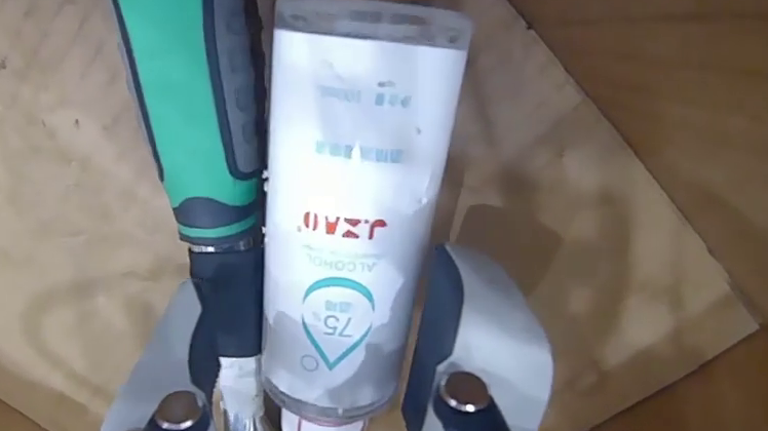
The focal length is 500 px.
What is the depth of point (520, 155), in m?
0.135
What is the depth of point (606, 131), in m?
0.131
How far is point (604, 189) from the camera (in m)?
0.137
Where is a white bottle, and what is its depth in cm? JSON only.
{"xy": [367, 79], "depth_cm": 9.6}
